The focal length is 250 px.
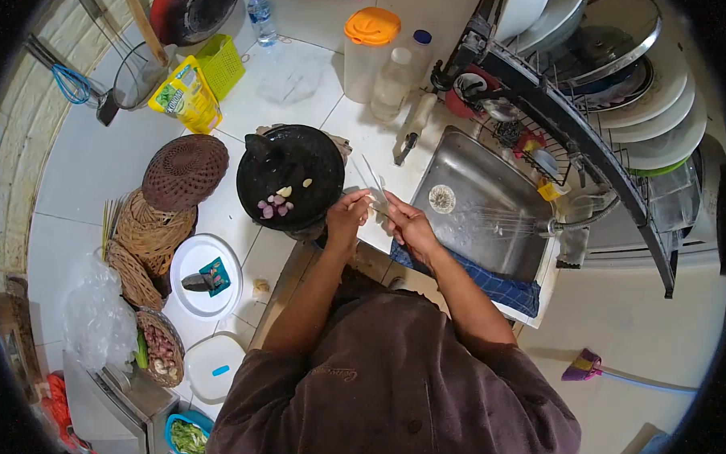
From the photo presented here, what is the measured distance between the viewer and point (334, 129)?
0.603 meters

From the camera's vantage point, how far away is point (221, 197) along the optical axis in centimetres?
55.2

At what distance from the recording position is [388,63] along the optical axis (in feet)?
1.384

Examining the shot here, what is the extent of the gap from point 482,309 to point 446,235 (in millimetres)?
400

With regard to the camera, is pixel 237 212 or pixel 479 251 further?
pixel 479 251

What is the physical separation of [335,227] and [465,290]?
25.7 centimetres

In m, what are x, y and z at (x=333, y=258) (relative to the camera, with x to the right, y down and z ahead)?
(-0.051, 0.054, 0.426)

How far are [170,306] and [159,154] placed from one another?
0.430m

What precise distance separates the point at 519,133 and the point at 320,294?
22.49 inches

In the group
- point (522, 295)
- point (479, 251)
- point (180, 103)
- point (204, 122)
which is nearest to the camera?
point (180, 103)

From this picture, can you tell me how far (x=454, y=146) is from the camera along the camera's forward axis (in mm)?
728

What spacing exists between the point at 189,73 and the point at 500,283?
3.164 ft

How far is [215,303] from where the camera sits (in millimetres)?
501

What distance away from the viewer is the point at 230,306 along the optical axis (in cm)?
50.9

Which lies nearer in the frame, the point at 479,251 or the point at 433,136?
the point at 433,136

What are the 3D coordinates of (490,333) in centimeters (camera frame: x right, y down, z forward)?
(21.2, 17.8, 34.4)

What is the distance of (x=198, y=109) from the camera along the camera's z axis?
1.517ft

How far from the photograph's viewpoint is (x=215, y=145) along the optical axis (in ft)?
1.773

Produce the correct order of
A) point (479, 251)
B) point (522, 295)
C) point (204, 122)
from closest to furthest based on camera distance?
point (204, 122) → point (522, 295) → point (479, 251)

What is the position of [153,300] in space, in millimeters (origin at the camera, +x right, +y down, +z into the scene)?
(-511, 186, 425)

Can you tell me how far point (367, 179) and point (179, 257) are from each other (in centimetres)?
51.7

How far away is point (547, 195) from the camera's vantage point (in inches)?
24.85
